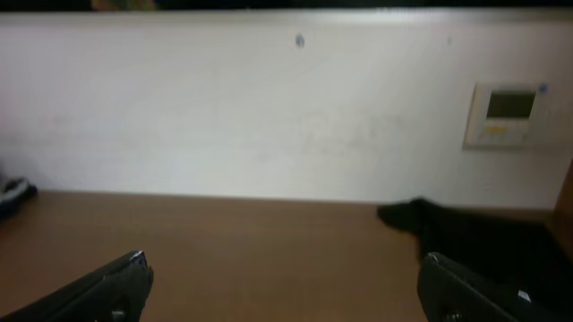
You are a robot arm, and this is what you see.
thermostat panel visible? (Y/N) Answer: Y
